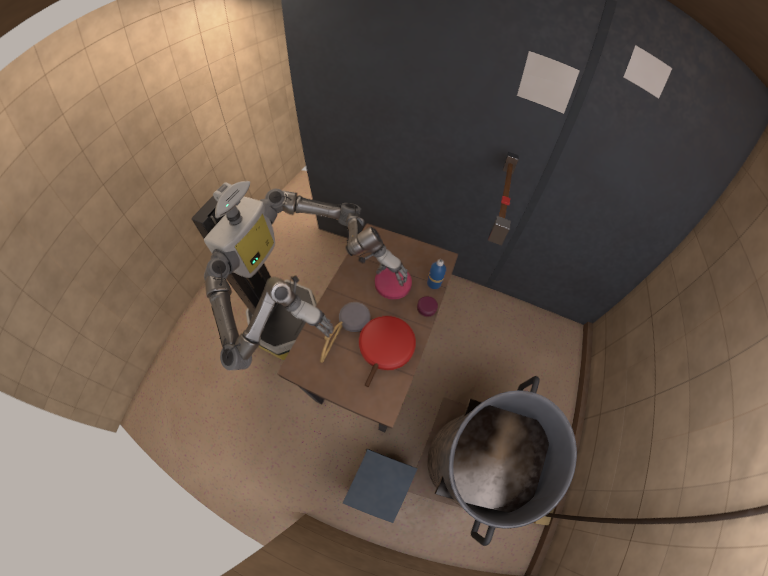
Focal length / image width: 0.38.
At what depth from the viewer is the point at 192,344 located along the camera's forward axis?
2094 millimetres

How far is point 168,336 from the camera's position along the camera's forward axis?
83.21 inches

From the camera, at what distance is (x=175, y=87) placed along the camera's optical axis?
1.315 m

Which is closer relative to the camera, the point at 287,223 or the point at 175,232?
the point at 175,232

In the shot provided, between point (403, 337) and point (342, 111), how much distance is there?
4.658 feet

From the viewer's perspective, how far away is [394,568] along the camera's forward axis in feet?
3.501

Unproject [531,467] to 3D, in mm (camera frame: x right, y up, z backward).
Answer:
(816, -994, -1267)

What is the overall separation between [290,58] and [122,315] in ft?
7.074

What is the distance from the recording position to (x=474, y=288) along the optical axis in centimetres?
245.3

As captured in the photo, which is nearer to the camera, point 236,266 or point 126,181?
point 236,266

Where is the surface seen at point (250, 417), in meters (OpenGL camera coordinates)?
(-0.967, -0.938, -1.829)

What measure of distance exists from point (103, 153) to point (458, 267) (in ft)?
9.088

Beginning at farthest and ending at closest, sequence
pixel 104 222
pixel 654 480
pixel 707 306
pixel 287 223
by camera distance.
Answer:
pixel 287 223 → pixel 104 222 → pixel 707 306 → pixel 654 480

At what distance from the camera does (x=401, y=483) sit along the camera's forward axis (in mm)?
1306

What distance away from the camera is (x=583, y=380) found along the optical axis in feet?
6.318

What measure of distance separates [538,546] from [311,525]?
5.226 ft

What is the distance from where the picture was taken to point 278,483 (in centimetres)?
159.4

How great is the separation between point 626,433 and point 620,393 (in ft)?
1.049

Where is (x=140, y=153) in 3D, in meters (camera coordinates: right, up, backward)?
(-1.615, 0.892, -1.321)

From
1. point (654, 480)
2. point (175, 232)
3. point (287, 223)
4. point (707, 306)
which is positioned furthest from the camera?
point (287, 223)

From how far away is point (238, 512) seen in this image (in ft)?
4.726

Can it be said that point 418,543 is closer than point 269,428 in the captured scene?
Yes

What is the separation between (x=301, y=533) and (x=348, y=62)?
102.70 inches
